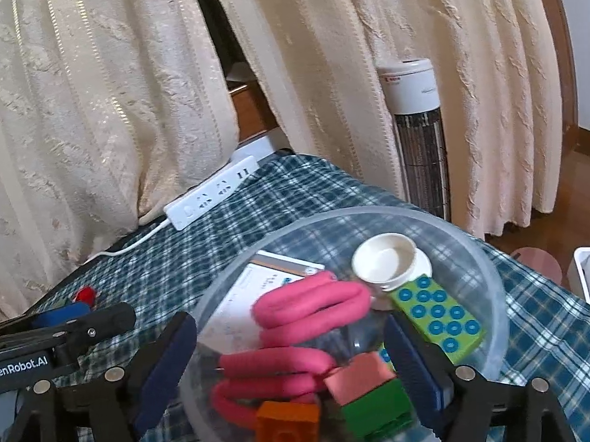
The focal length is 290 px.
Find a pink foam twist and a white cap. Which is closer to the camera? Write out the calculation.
Pink foam twist: at (313, 306), depth ≈ 18.4 cm
White cap: at (388, 259), depth ≈ 21.7 cm
Compare the depths: 18.4 < 21.7
Closer: pink foam twist
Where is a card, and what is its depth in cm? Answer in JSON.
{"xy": [244, 301], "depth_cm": 21.6}
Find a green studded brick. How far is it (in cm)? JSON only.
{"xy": [439, 319], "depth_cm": 14.2}
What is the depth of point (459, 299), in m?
0.175
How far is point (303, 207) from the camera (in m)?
0.360
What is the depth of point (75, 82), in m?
0.332
